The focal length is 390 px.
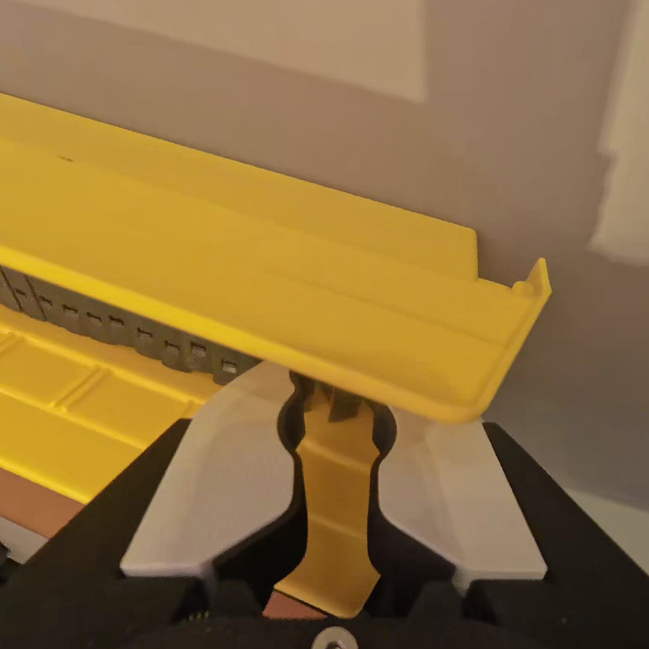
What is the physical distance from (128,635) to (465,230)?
0.135 meters

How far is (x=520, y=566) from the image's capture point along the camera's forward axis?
0.057 m

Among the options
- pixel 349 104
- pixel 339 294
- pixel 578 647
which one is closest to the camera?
pixel 578 647

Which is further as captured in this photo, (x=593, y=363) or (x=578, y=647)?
(x=593, y=363)

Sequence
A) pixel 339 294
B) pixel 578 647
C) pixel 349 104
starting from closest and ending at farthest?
pixel 578 647
pixel 339 294
pixel 349 104

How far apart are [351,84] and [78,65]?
4.19 inches

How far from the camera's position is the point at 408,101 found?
0.130m

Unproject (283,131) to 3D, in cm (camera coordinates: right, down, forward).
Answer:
(-1.3, -6.5, 15.0)

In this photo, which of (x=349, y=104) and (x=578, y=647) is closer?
(x=578, y=647)

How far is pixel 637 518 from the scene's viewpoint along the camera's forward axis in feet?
0.582

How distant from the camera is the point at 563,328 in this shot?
5.73 inches

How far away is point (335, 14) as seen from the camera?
12.7 cm

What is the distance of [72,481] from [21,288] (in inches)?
3.69

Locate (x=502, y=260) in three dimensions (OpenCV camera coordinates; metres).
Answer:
(0.064, -0.022, 0.142)

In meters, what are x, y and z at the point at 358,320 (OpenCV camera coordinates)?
(0.007, 0.000, 0.077)

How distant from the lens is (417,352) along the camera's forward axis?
7.2 centimetres

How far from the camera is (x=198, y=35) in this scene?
0.144 meters

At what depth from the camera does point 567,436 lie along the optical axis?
0.554 ft

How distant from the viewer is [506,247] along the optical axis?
140 millimetres

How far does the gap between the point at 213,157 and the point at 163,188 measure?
47 mm

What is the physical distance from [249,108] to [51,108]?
82 millimetres

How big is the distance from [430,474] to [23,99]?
0.217 metres
